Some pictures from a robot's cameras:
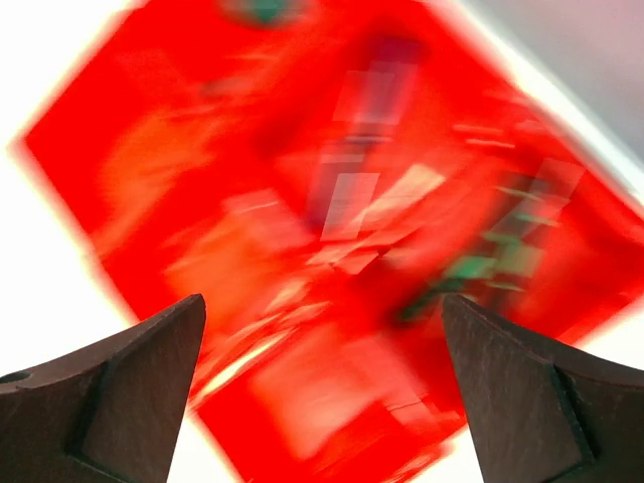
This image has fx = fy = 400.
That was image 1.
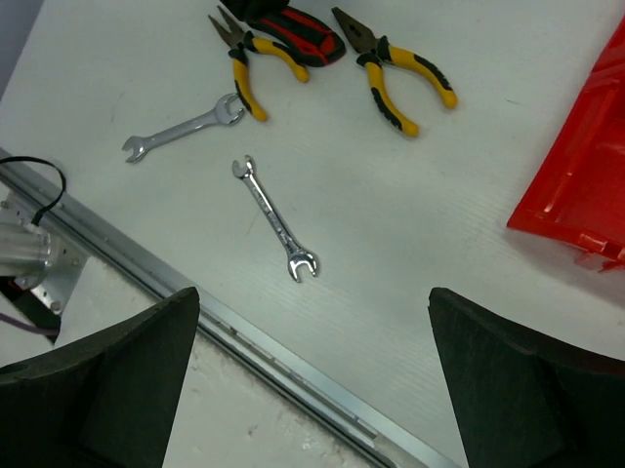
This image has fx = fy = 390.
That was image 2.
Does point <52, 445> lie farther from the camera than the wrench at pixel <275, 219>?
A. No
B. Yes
A. No

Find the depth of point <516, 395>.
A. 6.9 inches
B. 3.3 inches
B. 3.3 inches

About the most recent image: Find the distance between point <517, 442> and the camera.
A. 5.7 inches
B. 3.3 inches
B. 3.3 inches

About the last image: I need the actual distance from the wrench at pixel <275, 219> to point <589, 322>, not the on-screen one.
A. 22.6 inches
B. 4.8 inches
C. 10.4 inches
C. 10.4 inches

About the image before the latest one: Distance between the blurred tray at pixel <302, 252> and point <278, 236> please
0.8 inches

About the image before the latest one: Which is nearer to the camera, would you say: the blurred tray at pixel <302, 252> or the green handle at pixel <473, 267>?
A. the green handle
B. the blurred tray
B. the blurred tray

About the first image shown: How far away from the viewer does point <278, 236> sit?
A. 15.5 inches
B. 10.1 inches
B. 10.1 inches

